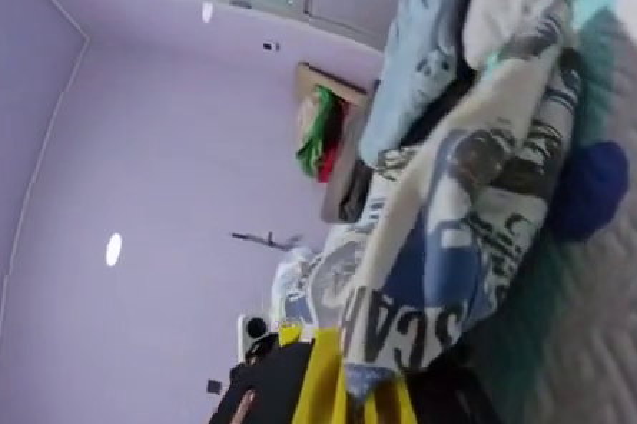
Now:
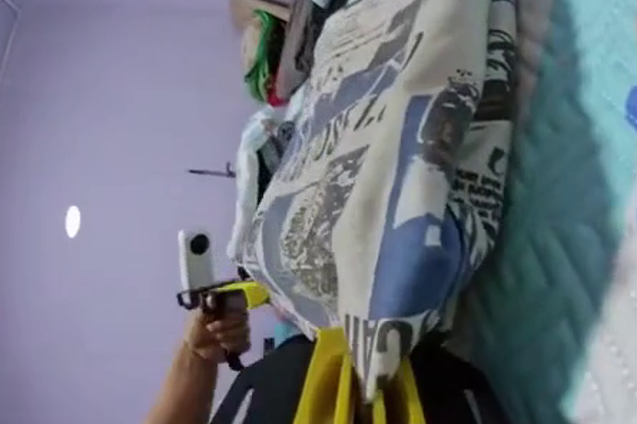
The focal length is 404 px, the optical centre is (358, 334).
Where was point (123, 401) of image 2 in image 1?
out of view
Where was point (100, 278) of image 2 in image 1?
[134, 321]
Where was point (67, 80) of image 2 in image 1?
[127, 121]
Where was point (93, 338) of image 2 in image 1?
[118, 377]
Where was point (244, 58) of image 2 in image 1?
[298, 132]
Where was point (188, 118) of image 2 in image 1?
[239, 179]
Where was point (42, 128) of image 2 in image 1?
[96, 164]
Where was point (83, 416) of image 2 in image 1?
out of view
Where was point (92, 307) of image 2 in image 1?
[122, 347]
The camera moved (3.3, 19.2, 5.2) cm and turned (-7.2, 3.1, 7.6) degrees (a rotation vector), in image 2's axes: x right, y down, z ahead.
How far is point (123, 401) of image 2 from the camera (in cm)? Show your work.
Same point in image 1: out of view, so can't triangulate
Depth by eye ≈ 270.0 cm
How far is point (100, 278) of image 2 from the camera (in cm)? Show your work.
Same point in image 1: (134, 321)
Lens distortion: too large to triangulate
Depth by eye ≈ 244.7 cm
